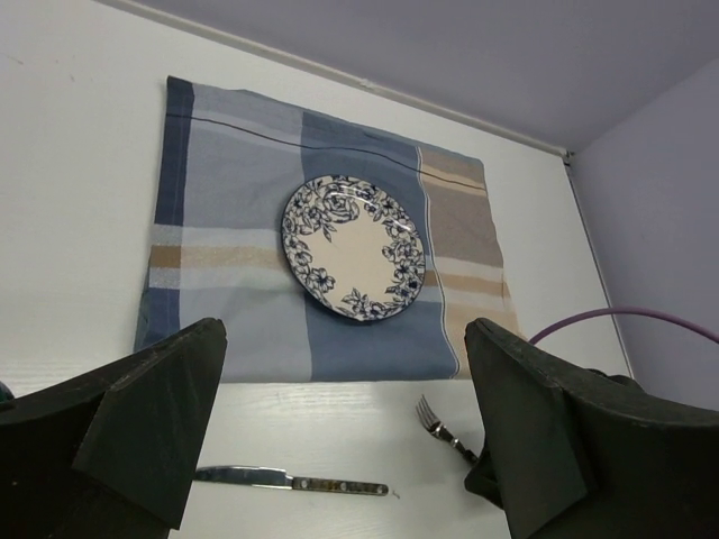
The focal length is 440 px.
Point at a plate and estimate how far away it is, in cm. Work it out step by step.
Position in the image: (353, 246)
Endpoints: (296, 190), (409, 303)
Size in pixels = sqrt((409 - 296)^2 + (303 - 190)^2) = 160 px
Physical size: about 21.4 cm
Distance from the camera = focal length * physical size / size in pixels = 440 * 21.4 / 160 = 58.9 cm
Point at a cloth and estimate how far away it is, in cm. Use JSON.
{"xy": [240, 151], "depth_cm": 57.4}
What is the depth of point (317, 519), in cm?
45.8
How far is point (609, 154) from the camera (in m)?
0.946
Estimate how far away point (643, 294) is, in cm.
85.0
